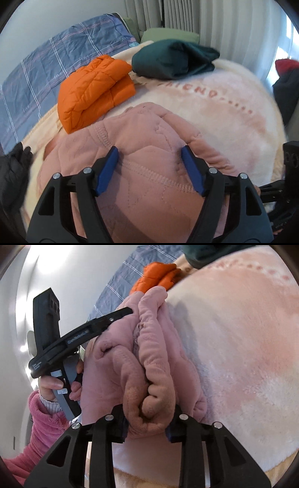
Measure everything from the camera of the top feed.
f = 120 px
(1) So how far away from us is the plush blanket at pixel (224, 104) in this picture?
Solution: around 233 mm
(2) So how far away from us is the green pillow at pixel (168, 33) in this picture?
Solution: around 761 mm
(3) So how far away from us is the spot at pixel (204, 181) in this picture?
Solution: around 65 mm
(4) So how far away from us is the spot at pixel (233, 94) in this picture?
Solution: around 250 mm
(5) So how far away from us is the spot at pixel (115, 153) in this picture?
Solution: around 110 mm
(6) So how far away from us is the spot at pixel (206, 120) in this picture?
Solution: around 223 mm
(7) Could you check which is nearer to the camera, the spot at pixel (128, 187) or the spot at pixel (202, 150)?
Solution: the spot at pixel (128, 187)
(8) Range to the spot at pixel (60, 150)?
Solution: around 124 mm
